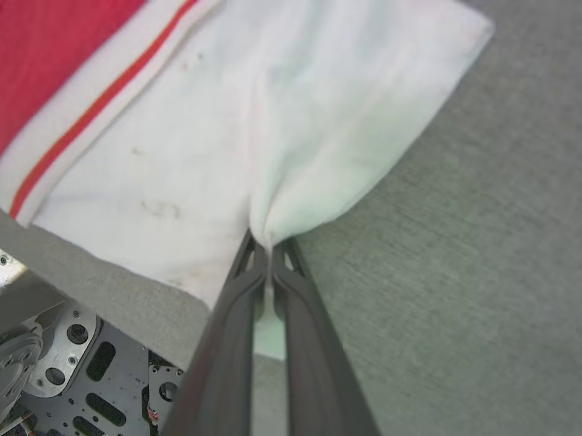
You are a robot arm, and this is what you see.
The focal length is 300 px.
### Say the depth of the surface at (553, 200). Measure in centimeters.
9.8 centimeters

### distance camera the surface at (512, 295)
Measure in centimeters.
10.5 centimeters

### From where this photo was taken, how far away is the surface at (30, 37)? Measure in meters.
0.092 meters

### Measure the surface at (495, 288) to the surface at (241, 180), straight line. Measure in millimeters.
95 millimeters

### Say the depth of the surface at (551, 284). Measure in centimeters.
10.3 centimeters

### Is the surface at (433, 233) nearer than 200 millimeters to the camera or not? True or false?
true

